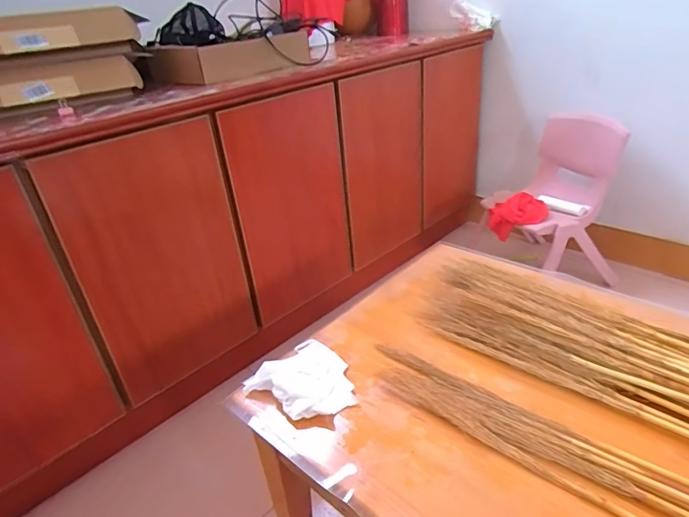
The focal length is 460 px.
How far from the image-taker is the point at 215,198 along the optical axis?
3.359 feet

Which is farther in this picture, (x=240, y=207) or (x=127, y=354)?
(x=240, y=207)

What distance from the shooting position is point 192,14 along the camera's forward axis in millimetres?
1115

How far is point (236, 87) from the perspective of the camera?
961 mm

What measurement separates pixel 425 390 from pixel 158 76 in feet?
2.978

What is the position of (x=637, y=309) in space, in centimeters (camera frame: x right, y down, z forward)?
(48.6, 8.4, 76.3)

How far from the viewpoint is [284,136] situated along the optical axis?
1.124 m

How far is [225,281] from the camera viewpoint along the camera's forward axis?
3.658 ft

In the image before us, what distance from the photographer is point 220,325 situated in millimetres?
1167

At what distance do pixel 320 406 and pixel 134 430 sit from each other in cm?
74.3

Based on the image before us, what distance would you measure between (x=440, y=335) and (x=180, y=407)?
79.6cm

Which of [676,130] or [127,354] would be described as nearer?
[127,354]

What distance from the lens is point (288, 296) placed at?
4.619 ft

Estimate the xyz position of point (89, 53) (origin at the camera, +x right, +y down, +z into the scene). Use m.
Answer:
(-0.483, -0.389, 0.872)

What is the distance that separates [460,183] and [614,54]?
2.033 feet

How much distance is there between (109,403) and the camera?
1.051 metres

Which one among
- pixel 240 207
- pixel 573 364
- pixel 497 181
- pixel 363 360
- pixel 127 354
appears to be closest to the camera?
pixel 573 364

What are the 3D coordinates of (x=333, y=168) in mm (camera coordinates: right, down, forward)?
(-30, -250, 1271)

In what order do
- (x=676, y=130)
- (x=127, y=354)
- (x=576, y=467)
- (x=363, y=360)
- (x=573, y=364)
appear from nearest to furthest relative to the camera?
(x=576, y=467) < (x=573, y=364) < (x=363, y=360) < (x=127, y=354) < (x=676, y=130)

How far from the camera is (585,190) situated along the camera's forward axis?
4.447ft

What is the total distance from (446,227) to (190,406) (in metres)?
1.142

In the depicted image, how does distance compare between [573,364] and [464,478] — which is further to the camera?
[573,364]

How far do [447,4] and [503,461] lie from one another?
1477mm
